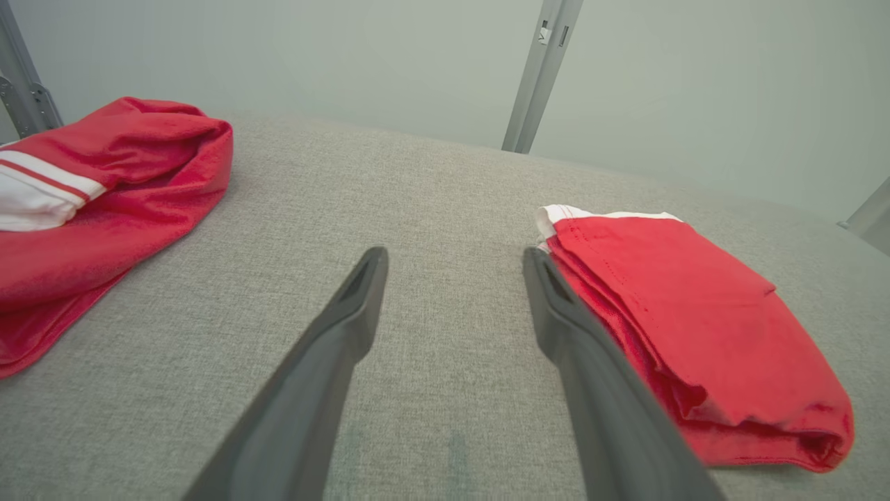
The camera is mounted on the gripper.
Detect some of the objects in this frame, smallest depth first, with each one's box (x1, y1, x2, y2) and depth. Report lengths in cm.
folded red cloth: [537, 205, 854, 472]; 15.7 cm
folded red cloth: [0, 98, 233, 377]; 20.5 cm

